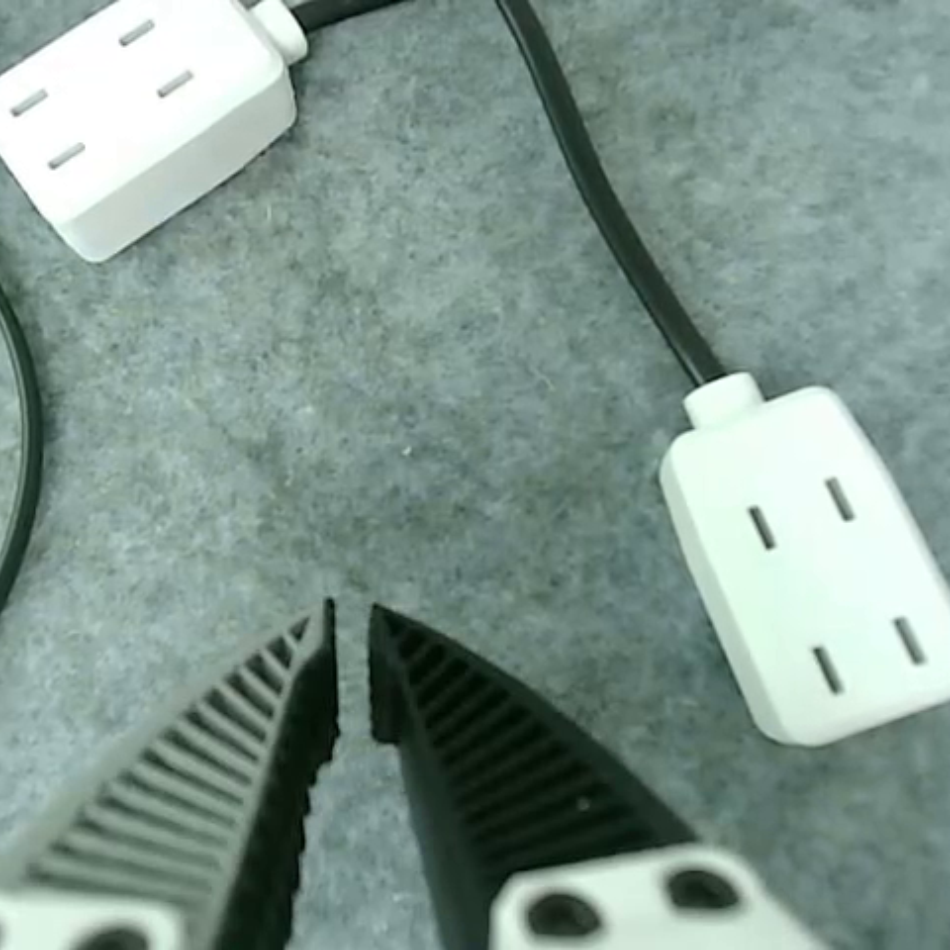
Query: From end to end, how long is the socket block seen at (820, 565)?
1) 9.0 centimeters 2) 5.6 centimeters
Result: 2
